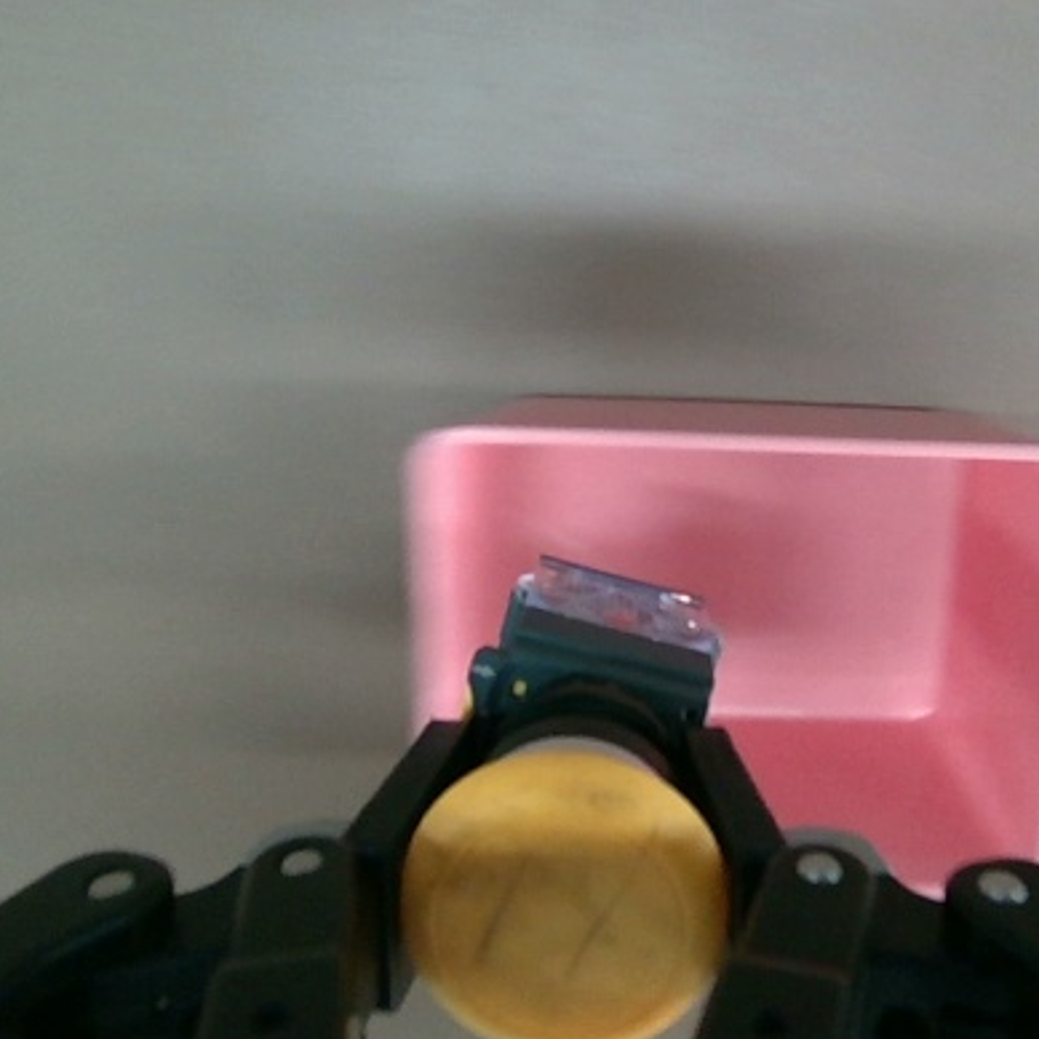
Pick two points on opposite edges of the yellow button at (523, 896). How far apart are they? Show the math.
Physical size ≈ 3.8 cm
Edge pixels: (404, 896), (725, 896)
Size in pixels = 725 - 404 = 321 px
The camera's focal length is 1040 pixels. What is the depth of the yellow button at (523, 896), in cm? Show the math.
Distance = focal length × physical size / size in pixels = 1040 × 3.8 / 321 = 12.3 cm
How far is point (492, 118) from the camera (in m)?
0.264
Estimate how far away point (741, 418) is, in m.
0.250
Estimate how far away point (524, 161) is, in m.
0.266
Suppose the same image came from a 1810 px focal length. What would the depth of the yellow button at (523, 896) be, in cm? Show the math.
Distance = focal length × physical size / size in pixels = 1810 × 3.8 / 321 = 21.4 cm
